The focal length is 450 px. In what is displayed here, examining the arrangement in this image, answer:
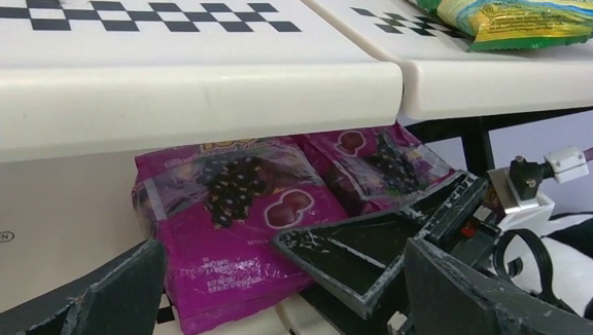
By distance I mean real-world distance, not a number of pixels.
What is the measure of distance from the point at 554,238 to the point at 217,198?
0.480m

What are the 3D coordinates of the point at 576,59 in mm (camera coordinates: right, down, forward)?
(159, -61, 259)

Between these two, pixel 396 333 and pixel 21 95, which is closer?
pixel 21 95

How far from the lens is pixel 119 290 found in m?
0.104

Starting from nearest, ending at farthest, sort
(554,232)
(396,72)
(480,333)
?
1. (480,333)
2. (396,72)
3. (554,232)

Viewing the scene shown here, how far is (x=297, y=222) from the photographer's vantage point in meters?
0.309

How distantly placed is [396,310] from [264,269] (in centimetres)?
8.7

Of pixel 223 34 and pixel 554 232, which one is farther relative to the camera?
pixel 554 232

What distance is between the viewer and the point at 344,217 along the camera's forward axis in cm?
32.0

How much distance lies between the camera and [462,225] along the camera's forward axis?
0.826ft

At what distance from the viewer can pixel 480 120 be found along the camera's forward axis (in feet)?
1.429

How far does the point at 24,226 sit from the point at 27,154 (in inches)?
9.81

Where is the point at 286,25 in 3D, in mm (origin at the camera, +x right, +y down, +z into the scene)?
(-5, -66, 210)

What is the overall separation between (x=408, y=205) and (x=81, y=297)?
0.652ft

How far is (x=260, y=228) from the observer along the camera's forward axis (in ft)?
0.980

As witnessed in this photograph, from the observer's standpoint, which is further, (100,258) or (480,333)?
(100,258)

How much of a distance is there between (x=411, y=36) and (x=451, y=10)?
0.037m

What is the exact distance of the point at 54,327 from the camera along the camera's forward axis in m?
0.075

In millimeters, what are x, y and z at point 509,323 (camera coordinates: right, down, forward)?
(39, 29, 81)

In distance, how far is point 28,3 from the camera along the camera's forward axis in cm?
17.3

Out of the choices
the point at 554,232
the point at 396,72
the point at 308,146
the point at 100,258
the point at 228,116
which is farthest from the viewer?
the point at 554,232

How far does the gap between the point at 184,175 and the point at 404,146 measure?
226 mm

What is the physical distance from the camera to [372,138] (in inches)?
16.82
